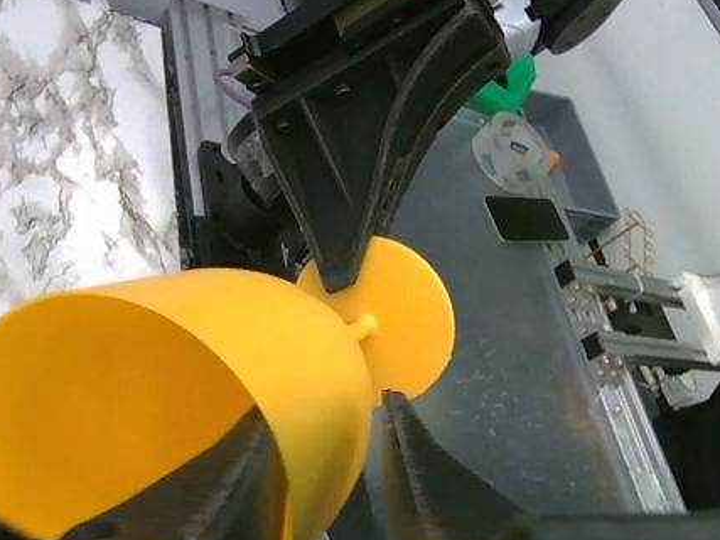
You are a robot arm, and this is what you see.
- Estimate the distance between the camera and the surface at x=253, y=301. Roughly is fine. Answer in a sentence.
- I'd say 16 cm.
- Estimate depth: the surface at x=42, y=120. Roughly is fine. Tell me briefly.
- 58 cm, roughly.
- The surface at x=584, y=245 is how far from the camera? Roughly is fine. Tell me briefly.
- 259 cm, roughly.
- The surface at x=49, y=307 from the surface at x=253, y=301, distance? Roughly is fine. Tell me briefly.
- About 5 cm.
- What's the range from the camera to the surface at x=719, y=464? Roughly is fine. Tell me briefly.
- Looks like 93 cm.
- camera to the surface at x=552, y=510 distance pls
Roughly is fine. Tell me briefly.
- Approximately 66 cm.
